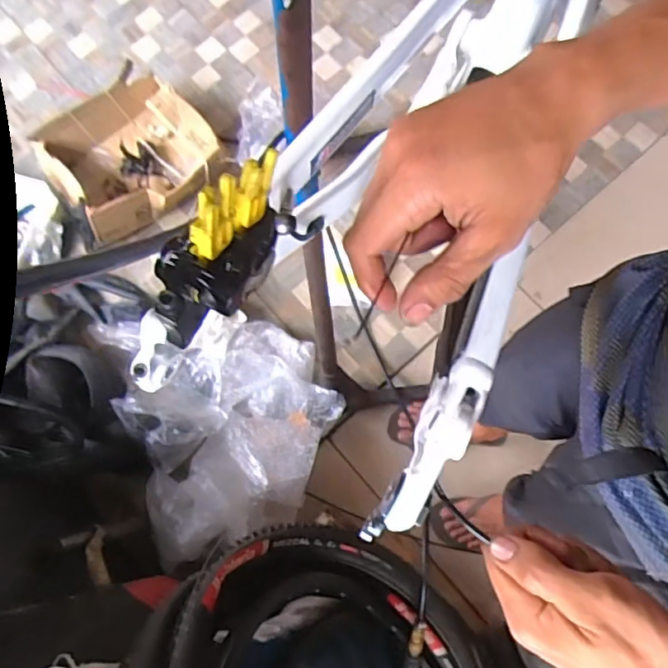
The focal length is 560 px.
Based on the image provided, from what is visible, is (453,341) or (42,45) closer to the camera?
(453,341)

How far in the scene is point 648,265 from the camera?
1.527 ft

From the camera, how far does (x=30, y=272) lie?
4.250ft

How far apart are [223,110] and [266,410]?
82.3 centimetres

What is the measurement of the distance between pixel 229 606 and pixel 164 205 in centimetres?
94.9

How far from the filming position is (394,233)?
268mm

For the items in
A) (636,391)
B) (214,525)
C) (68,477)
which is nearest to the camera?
(636,391)

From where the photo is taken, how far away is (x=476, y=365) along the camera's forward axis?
32.8 centimetres

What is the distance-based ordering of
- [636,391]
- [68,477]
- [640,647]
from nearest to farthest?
[640,647]
[636,391]
[68,477]

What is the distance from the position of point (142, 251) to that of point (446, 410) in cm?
124.9

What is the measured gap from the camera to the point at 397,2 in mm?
1578

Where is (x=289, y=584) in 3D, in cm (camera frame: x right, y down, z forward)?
(-6.1, 34.5, 76.8)

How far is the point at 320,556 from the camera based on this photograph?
81.0cm

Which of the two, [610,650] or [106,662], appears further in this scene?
[106,662]

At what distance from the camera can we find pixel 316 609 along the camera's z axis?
876 mm

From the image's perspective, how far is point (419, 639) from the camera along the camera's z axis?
84.8 cm

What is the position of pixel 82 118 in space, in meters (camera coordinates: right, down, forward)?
(-0.636, -0.546, 1.411)

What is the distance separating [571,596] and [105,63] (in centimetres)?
173.0

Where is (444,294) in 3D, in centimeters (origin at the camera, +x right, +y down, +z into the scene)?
(5.6, -2.0, 28.0)

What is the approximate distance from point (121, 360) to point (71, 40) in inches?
37.43

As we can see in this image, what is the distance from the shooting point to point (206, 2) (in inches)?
63.14

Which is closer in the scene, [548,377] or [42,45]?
[548,377]

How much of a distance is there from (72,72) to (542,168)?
5.528 feet
